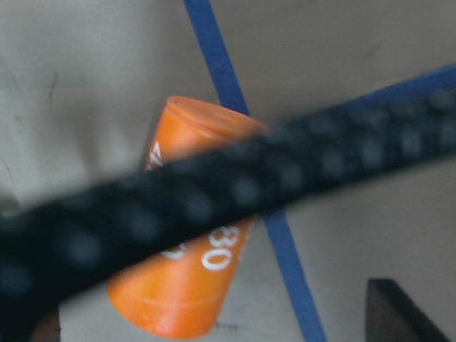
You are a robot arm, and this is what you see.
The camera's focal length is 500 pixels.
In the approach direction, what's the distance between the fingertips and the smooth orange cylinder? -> ~0.027 m
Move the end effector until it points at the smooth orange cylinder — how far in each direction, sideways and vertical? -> Left by 0.012 m, then down by 0.014 m
